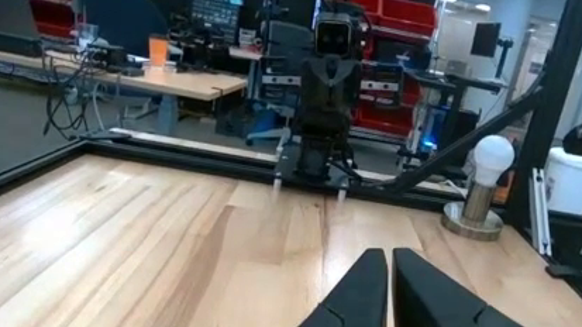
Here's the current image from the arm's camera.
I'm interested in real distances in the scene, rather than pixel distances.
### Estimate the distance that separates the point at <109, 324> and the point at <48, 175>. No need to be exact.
36 cm

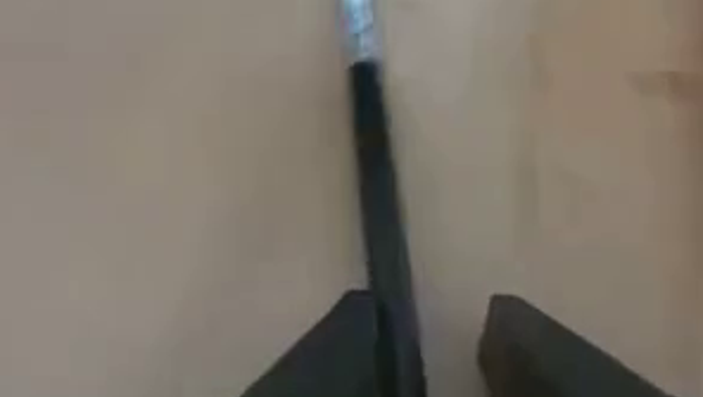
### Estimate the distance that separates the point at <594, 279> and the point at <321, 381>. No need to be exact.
4 cm

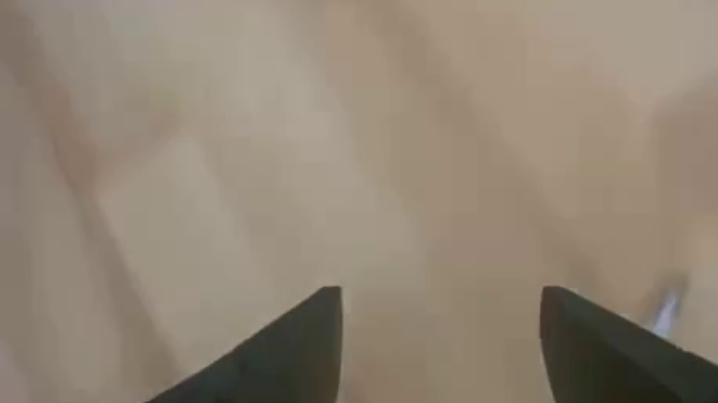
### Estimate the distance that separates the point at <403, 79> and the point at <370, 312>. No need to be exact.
8 cm

